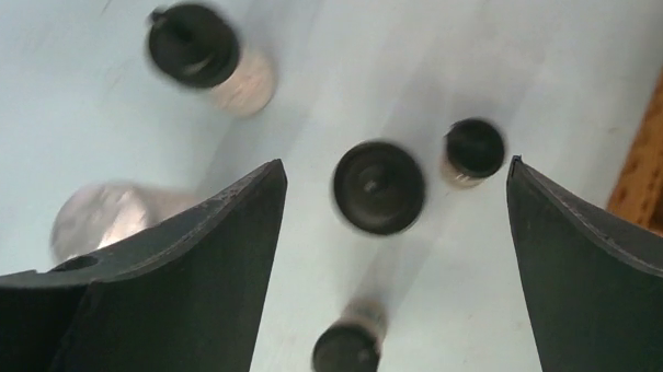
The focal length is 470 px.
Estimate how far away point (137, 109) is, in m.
0.436
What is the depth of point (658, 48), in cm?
42.7
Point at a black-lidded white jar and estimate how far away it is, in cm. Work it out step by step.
Location: (203, 55)
Edge pixels: (189, 88), (231, 26)
Apparent size = √((231 - 189)² + (88 - 26)²) = 75 px
Real size ≈ 5.3 cm
Depth = focal length · real size / apparent size = 470 · 5.3 / 75 = 33.2 cm
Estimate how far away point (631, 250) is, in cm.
8.1
